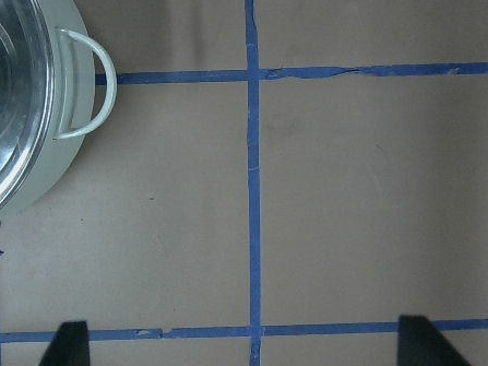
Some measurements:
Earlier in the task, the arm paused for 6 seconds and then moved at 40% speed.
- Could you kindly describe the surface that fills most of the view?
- A flat, plain brownish-grey surface marked with tape lines
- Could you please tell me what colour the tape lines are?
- Blue
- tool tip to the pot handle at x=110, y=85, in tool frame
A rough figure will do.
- Left by 3 in, up by 3 in, forward by 7 in.
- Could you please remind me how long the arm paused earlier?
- 6 seconds
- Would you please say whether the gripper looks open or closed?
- Open
